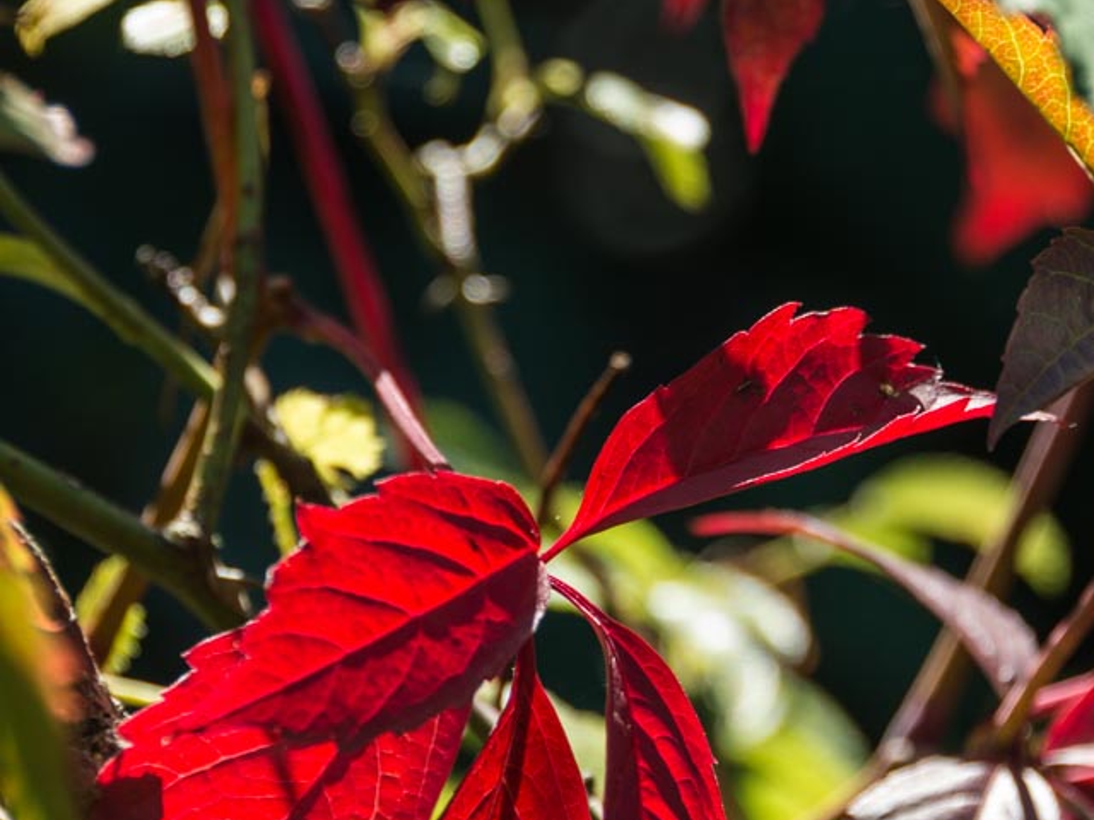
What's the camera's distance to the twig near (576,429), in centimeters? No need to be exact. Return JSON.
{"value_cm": 43}

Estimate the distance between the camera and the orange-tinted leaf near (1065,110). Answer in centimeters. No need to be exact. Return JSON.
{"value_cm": 37}

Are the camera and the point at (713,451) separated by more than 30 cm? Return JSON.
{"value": true}

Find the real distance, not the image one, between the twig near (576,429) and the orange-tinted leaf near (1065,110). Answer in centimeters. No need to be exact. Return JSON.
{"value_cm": 10}

